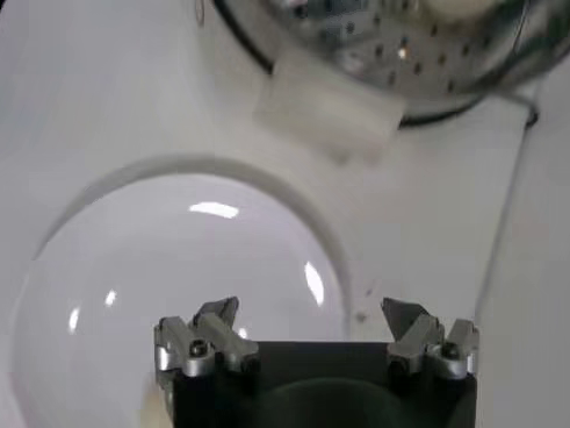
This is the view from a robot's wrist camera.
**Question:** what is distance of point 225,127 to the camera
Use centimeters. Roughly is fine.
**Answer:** 39 centimeters

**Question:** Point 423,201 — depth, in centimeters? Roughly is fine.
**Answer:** 43 centimeters

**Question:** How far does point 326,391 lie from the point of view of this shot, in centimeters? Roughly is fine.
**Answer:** 13 centimeters

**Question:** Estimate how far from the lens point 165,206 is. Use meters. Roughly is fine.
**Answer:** 0.37 meters

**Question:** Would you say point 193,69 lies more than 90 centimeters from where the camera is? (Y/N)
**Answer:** N

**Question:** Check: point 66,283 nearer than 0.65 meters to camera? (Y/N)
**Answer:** Y

